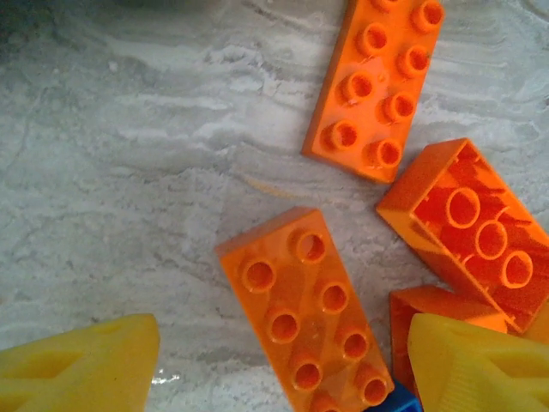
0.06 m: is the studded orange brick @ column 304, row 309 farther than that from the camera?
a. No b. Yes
b.
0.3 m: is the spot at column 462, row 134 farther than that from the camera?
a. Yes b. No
b.
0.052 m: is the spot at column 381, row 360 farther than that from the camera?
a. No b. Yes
b.
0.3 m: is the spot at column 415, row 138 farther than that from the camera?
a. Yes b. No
b.
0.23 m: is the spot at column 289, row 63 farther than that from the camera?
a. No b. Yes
a.
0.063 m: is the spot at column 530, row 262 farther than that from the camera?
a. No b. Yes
b.
